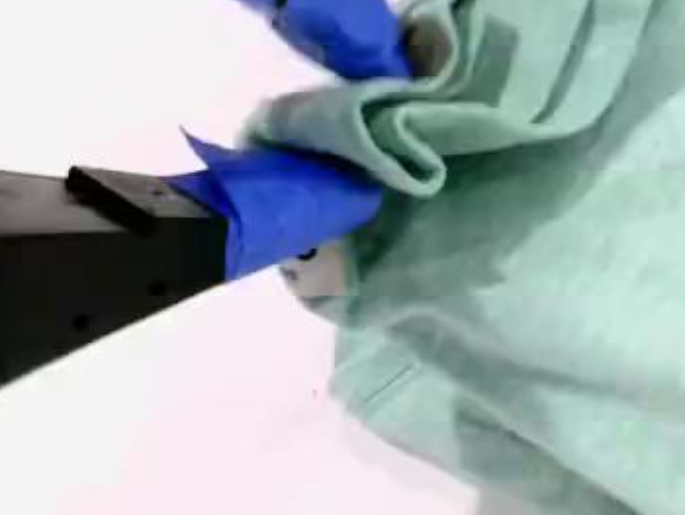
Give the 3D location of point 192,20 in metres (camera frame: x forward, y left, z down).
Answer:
(0.256, 0.044, -0.078)

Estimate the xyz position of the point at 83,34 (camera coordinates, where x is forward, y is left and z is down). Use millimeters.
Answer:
(293, 85, -83)

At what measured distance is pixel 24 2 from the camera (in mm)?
326

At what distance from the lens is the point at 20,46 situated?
0.319 meters

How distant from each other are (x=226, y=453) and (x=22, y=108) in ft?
0.558

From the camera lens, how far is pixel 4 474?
0.253 meters

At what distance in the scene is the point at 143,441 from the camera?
0.723ft

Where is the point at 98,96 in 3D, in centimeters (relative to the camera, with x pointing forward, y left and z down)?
(27.7, 7.6, -5.6)

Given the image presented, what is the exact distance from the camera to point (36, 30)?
0.315 metres

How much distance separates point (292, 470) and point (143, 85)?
0.464 ft

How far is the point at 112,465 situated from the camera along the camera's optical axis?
225 mm

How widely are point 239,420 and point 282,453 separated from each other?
0.017 meters

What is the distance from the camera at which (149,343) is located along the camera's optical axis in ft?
0.751

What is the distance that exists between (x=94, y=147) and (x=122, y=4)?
0.055m

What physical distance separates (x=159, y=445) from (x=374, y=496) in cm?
6.8

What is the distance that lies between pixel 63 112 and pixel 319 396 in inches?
6.20

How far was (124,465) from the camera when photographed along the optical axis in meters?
0.223

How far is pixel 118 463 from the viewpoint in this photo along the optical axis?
0.224m
